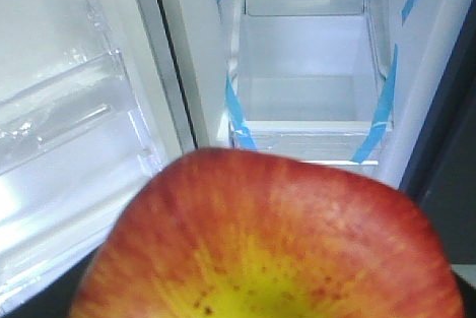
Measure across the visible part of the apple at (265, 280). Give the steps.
Real size: about 6.1 cm
Edges: (82, 280), (454, 280)
Size in pixels = 454 - 82 = 372 px
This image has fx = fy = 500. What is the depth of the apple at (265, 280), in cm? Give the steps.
Depth = focal length * real size / size in pixels = 500 * 6.1 / 372 = 8.2 cm
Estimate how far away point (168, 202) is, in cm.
8.2
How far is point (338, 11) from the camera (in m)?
1.144
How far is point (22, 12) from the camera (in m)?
0.467
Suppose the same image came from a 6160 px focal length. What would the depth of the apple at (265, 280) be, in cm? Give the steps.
Depth = focal length * real size / size in pixels = 6160 * 6.1 / 372 = 101.0 cm
